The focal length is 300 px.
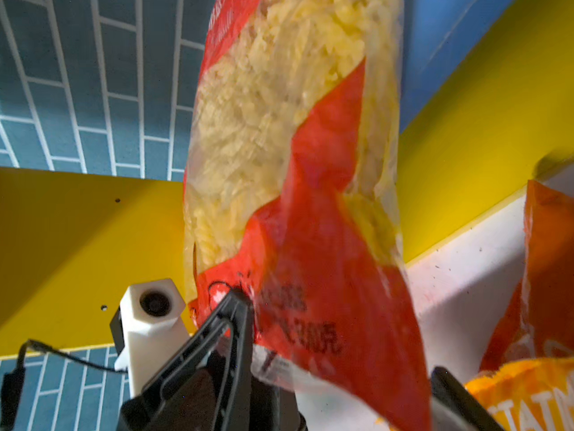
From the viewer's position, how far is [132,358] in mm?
183

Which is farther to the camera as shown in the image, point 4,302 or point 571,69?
point 4,302

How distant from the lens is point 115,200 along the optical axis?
0.406m

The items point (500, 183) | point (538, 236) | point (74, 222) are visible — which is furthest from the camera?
point (74, 222)

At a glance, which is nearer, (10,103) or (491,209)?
(491,209)

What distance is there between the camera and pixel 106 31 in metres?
0.361

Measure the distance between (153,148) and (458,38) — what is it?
1.603 feet

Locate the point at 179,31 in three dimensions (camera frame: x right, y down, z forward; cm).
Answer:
(-12.6, -20.6, 37.3)

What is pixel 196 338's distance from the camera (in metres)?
0.149

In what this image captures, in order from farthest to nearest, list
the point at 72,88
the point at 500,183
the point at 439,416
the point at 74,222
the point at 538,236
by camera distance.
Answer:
the point at 72,88 > the point at 74,222 > the point at 500,183 > the point at 538,236 > the point at 439,416

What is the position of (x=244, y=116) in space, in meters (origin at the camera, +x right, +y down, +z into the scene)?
(-0.020, -0.045, 0.151)

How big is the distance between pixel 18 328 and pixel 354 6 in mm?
391

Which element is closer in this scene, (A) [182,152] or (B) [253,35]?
(B) [253,35]

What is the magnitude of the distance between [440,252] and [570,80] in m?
0.143

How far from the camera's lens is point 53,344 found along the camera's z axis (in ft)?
1.046

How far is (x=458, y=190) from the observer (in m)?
0.226

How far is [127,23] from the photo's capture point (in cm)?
35.8

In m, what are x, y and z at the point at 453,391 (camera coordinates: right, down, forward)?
(0.046, 0.045, 0.080)

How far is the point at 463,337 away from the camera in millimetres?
230

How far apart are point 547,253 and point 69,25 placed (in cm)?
47.4

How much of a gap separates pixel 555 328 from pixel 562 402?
5.3 centimetres

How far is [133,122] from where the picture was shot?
0.457 meters

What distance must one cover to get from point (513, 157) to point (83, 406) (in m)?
0.930
